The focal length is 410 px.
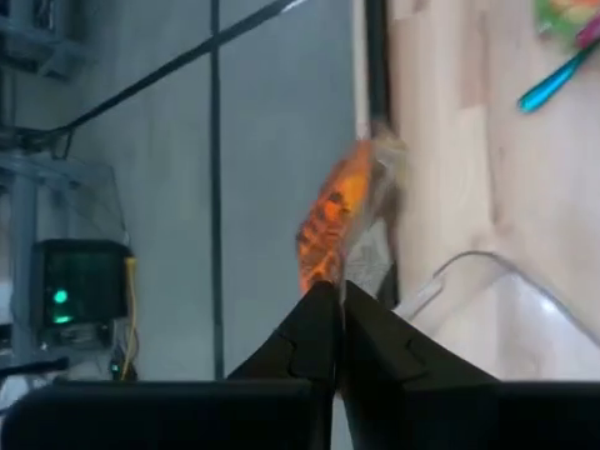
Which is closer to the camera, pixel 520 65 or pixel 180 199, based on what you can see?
pixel 520 65

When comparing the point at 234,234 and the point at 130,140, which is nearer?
the point at 234,234

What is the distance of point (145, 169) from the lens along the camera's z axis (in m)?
2.60

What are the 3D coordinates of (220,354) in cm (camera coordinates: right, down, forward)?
(-39.7, 64.8, 201.6)

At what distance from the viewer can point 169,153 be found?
2421 millimetres

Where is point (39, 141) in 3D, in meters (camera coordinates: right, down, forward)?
(-2.298, -0.732, 3.543)

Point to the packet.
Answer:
(335,225)

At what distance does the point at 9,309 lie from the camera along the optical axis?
2494 mm

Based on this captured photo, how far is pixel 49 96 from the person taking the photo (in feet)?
12.40

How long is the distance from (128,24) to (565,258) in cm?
322.6

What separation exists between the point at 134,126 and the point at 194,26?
0.81 meters

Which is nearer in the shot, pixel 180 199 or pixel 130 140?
pixel 180 199

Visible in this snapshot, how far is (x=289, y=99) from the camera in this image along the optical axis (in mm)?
1782

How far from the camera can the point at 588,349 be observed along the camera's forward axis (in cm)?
31.8

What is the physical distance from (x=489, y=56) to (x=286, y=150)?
1432 millimetres

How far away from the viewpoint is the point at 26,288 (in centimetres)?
242.9

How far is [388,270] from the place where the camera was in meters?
0.44

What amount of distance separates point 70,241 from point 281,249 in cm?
154.5
